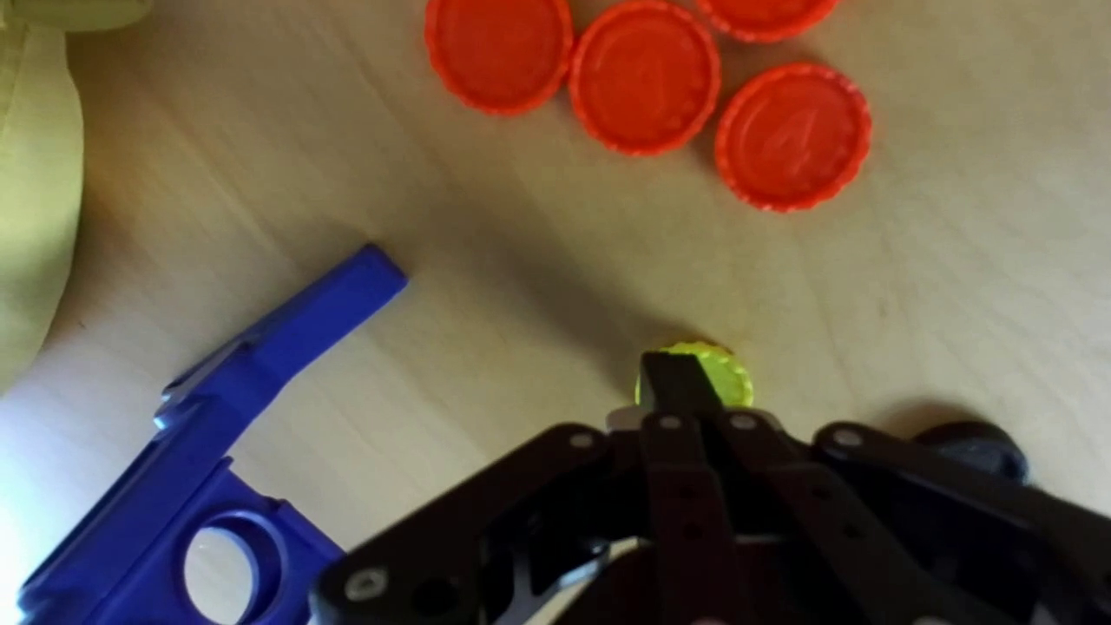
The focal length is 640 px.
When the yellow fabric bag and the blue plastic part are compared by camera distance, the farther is the yellow fabric bag.
